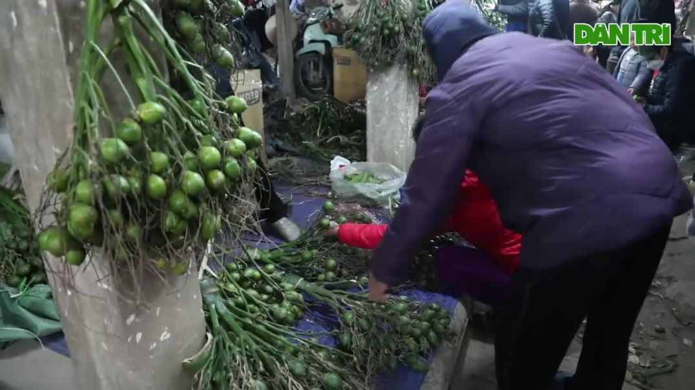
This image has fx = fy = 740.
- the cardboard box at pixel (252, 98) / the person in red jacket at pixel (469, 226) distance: 199cm
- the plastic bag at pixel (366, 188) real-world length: 43cm
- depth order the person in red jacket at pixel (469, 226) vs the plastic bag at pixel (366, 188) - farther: The plastic bag
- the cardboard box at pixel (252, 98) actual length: 60cm
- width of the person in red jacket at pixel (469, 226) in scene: 48cm
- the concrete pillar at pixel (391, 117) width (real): 31cm
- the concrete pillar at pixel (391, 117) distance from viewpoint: 467cm
